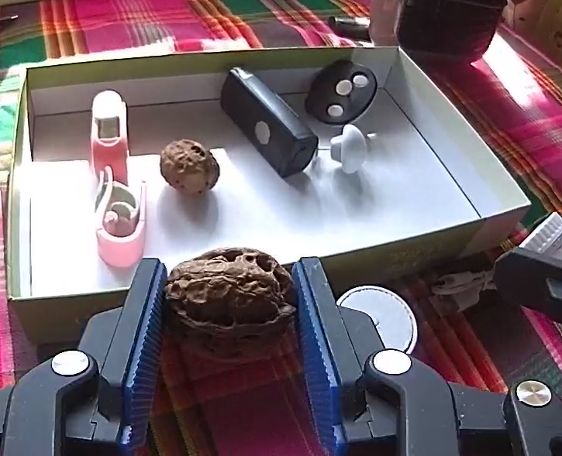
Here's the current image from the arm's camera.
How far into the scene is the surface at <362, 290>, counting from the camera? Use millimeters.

183 millimeters from the camera.

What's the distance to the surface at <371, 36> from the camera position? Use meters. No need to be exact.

Around 0.35 meters.

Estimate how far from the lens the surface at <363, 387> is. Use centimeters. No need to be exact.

Looks like 8 centimeters.

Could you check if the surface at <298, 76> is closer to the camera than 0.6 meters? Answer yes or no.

yes

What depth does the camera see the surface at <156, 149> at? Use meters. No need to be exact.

The depth is 0.25 meters.

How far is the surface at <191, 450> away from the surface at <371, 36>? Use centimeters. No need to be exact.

roughly 32 centimeters

